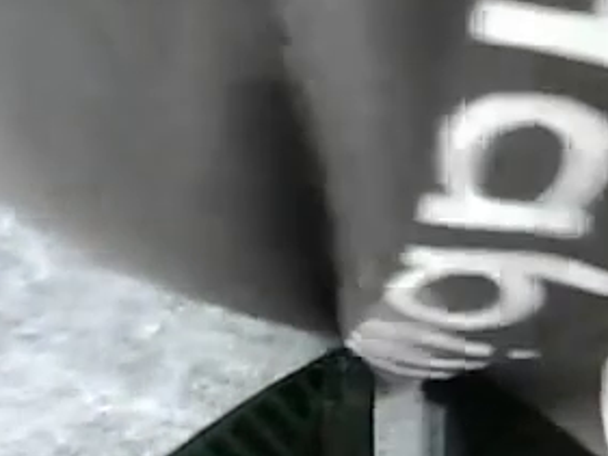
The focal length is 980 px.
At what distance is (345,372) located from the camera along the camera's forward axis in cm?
11.5

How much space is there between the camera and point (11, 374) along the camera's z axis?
0.377 feet

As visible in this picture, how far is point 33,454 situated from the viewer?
0.416ft

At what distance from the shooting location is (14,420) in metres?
0.121

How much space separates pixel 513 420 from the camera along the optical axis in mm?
111

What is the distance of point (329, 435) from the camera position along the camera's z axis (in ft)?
0.376
